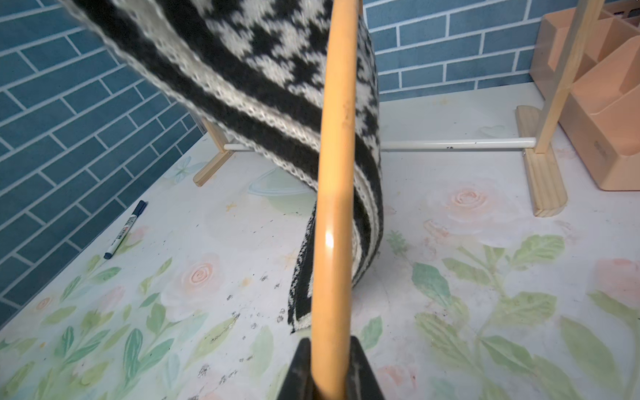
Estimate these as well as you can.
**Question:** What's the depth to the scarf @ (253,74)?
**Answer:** Around 15.3 centimeters.

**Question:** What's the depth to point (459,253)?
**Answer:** Around 27.9 centimeters.

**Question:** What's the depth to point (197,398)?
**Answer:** Around 24.6 centimeters.

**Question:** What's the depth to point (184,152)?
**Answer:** Around 76.5 centimeters.

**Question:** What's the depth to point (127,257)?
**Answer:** Around 44.5 centimeters.

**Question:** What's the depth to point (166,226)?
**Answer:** Around 47.9 centimeters.

